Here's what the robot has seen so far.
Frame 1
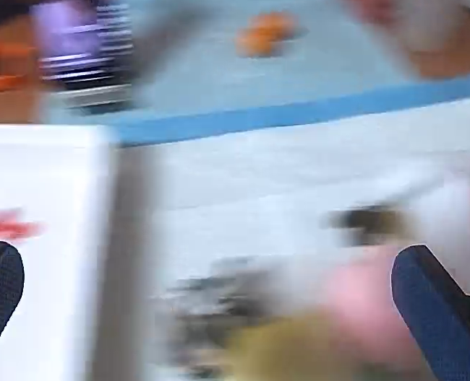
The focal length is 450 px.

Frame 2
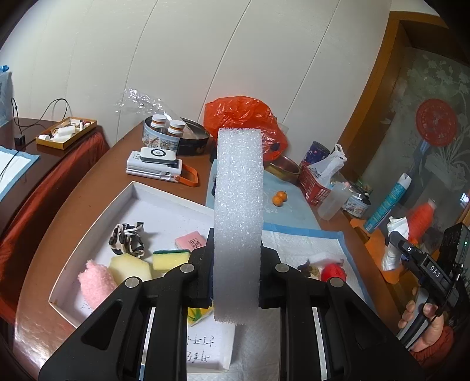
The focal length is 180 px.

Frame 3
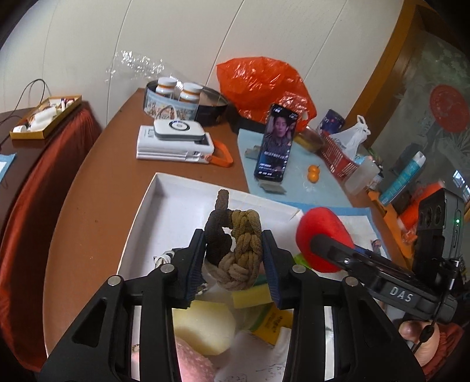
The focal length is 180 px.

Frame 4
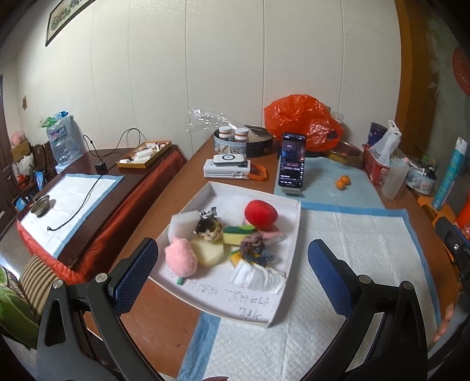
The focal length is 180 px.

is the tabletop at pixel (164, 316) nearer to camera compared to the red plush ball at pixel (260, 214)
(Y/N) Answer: Y
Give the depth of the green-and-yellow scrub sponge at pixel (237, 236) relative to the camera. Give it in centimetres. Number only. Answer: 33.8
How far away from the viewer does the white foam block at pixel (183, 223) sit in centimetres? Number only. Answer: 30.9
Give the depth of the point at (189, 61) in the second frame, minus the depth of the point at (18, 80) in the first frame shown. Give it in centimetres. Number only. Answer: 16.7
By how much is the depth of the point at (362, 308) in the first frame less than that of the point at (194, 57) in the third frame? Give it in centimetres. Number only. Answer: 28.9
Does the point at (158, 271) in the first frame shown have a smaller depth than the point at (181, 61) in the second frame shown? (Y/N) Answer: Y
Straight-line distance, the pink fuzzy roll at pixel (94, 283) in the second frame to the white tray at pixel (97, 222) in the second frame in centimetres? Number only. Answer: 11.8
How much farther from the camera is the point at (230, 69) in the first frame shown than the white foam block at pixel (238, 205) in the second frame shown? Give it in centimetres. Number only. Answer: 40.8
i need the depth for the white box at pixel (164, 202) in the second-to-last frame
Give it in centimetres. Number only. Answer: 25.9
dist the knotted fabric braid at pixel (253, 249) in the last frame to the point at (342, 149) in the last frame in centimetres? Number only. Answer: 65.5
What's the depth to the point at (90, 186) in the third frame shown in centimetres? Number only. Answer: 21.7
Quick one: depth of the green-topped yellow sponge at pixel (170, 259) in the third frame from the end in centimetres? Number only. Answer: 23.7
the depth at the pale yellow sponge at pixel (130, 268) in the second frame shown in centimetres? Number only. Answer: 21.5
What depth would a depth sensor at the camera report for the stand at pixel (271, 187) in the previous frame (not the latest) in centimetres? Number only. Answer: 37.5
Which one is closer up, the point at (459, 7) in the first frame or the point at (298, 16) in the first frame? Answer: point at (459, 7) in the first frame
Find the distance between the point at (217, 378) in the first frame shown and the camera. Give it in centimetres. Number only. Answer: 23.4
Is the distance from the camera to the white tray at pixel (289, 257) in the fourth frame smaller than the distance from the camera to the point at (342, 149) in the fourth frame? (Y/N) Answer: Y
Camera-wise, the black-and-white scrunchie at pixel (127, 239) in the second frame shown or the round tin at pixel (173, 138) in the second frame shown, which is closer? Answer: black-and-white scrunchie
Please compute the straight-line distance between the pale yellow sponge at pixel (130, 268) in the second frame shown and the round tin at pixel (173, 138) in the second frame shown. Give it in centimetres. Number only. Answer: 43.2
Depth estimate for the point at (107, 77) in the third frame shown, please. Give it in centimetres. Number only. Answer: 40.8
